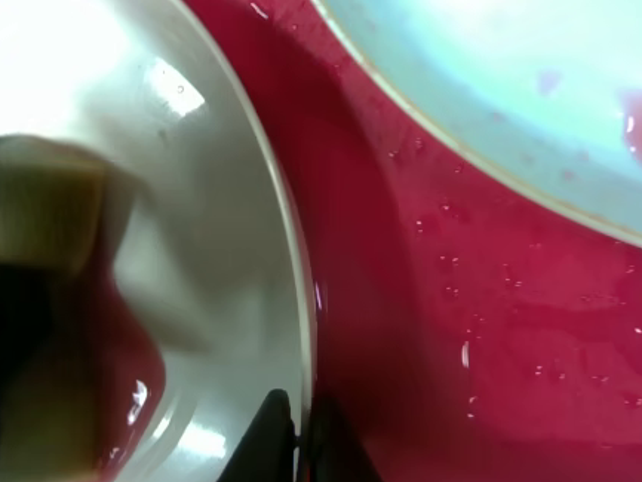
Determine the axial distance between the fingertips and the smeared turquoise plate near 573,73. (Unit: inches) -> 0.4 inches forward.
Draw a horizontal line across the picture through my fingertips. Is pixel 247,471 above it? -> No.
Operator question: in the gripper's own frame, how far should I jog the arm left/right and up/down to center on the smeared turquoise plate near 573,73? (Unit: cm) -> To line the gripper up with the smeared turquoise plate near 573,73 in its own frame, it should move 4.5 centimeters right and 6.3 centimeters up.
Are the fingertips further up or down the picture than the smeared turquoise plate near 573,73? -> In the picture, the fingertips appear further down.
